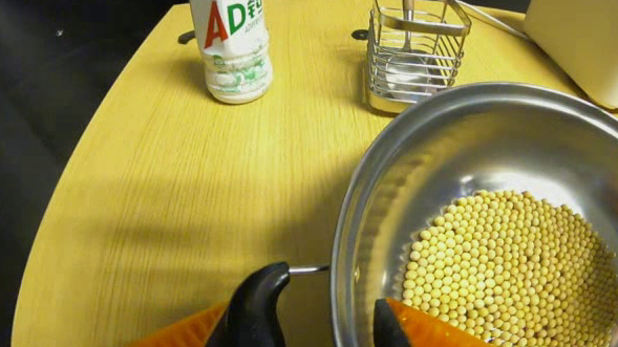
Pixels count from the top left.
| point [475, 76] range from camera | 34.9 centimeters. |
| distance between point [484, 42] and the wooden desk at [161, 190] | 45.8 centimeters. |
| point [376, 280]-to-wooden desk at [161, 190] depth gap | 5.7 centimeters. |
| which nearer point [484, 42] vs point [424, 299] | Point [424, 299]. |
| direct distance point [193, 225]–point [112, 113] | 16.4 centimeters. |
